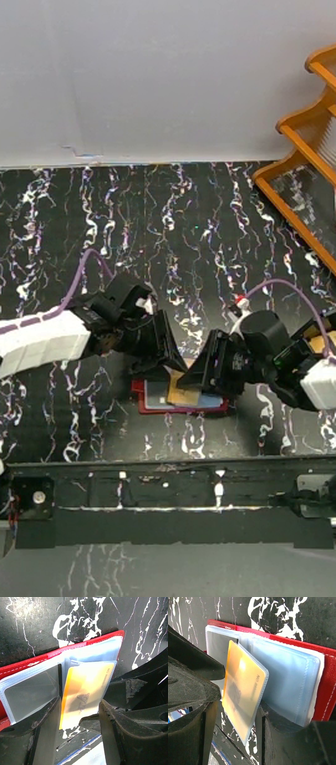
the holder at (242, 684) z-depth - 14 cm.
